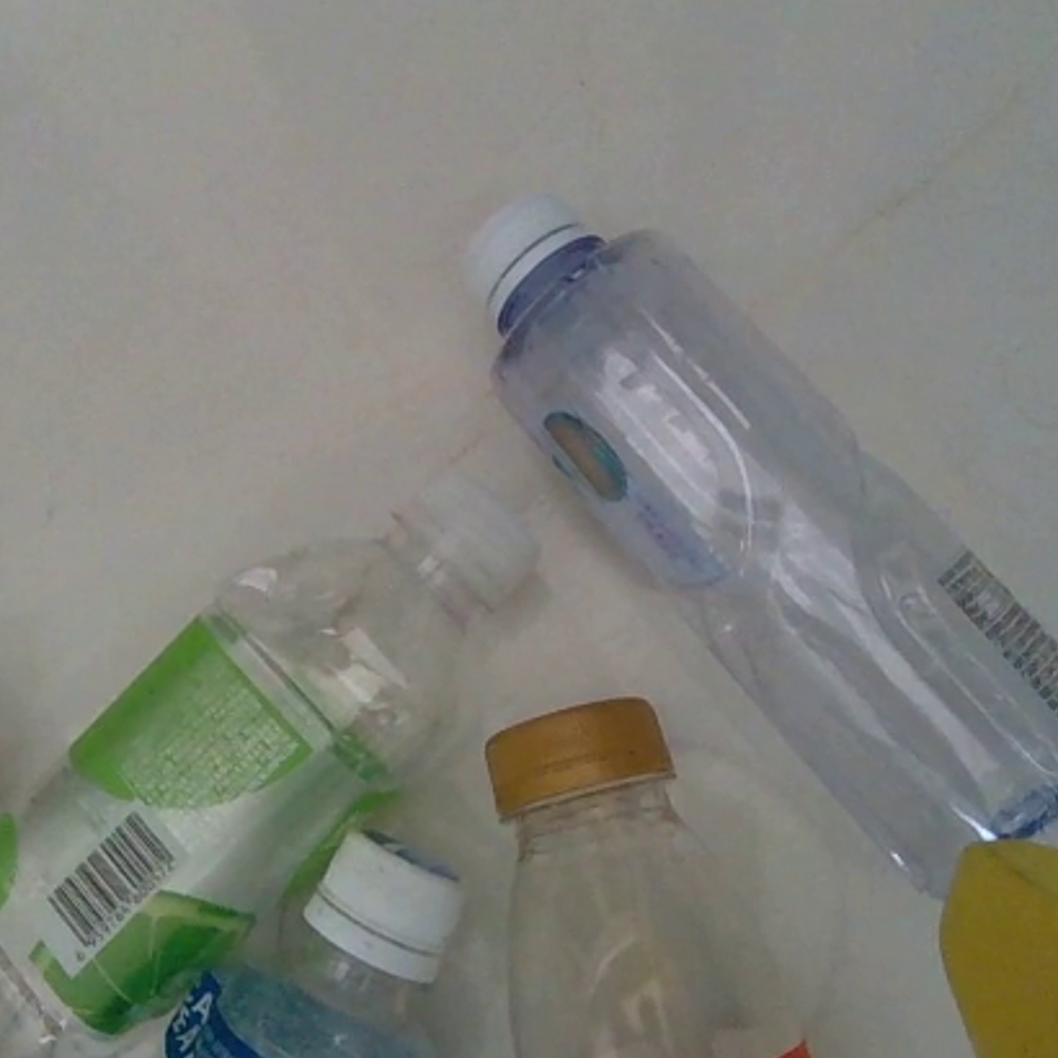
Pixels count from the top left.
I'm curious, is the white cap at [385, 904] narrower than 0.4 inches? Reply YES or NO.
NO
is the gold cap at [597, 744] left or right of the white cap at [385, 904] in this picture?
right
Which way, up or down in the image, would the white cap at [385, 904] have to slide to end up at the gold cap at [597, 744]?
up
